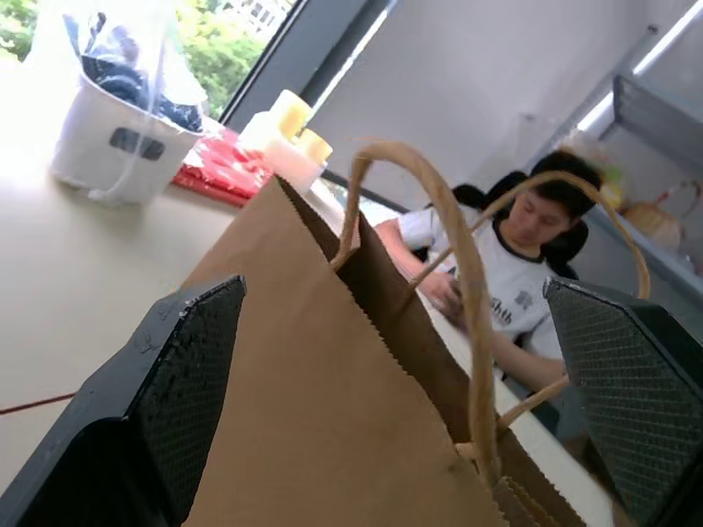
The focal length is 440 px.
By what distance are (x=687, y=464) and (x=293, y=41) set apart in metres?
1.15

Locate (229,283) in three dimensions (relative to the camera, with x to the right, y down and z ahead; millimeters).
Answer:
(-27, 4, 94)

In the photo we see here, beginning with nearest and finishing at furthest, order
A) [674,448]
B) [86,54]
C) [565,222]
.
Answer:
[674,448], [86,54], [565,222]

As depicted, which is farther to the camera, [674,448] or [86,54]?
[86,54]

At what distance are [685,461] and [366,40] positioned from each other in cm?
109.7

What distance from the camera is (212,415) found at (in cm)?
8.0

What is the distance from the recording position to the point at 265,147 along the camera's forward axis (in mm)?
702

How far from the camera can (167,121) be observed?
0.37 m

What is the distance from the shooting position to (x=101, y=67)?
0.34 meters

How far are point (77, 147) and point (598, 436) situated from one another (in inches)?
14.97

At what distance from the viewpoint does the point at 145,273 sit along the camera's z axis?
33.6 centimetres

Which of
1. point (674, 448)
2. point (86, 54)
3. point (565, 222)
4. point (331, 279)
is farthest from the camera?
point (565, 222)

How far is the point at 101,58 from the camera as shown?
0.34m

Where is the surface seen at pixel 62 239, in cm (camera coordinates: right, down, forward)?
(-20.6, -1.7, 30.6)

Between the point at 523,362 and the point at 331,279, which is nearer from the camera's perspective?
the point at 331,279

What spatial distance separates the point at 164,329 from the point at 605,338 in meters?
0.08

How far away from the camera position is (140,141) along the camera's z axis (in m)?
0.34

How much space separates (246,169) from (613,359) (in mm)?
560

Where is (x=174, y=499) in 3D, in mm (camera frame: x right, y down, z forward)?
(-27, 35, 64)

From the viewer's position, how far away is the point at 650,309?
7.3cm

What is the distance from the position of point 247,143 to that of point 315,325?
60.4cm

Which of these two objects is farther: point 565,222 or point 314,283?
point 565,222

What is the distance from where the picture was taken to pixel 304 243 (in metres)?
0.18
